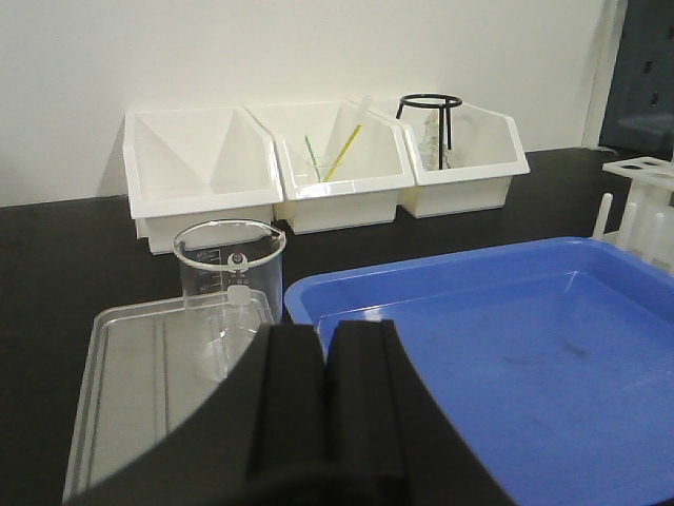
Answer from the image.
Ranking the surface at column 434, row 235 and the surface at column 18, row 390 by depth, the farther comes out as the surface at column 434, row 235.
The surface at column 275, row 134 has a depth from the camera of 58.5 cm.
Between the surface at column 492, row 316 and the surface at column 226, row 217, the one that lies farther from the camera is the surface at column 226, row 217.
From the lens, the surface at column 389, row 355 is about 11.0 cm away.
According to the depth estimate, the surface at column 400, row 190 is 61.5 cm from the camera.
